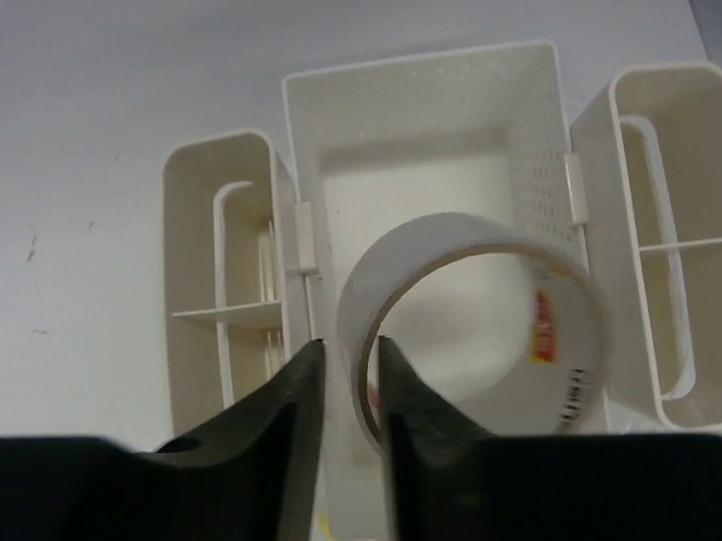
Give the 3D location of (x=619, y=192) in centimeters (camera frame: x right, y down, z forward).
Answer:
(8.9, -2.7, 17.0)

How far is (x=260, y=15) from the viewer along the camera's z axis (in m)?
0.332

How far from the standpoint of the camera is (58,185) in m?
0.327

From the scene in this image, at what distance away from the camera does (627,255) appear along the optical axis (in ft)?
0.553

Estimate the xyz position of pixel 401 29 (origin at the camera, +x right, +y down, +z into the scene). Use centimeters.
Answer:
(2.6, -15.6, 32.4)

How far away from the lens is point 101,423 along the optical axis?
0.308 metres

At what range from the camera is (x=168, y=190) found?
18.3cm

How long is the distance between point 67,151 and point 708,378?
1.242ft

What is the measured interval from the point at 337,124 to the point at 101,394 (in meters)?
0.221

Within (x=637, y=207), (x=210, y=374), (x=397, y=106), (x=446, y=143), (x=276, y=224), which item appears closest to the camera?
(x=276, y=224)

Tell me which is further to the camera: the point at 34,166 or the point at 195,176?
the point at 34,166

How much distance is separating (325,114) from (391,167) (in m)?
0.073

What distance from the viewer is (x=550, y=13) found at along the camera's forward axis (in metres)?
0.320

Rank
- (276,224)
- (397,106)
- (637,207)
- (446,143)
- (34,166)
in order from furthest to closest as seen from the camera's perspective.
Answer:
(34,166) → (446,143) → (397,106) → (637,207) → (276,224)

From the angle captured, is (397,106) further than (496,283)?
No

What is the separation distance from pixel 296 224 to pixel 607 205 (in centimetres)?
11.8

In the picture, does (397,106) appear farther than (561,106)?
Yes

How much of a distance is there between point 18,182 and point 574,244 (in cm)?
34.2

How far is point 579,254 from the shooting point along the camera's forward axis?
0.202m

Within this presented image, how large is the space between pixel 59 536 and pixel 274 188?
0.486ft

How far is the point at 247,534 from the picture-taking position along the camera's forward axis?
67 millimetres

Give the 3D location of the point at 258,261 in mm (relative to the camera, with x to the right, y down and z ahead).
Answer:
(-50, -4, 241)

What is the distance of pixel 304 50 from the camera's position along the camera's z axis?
0.327 m
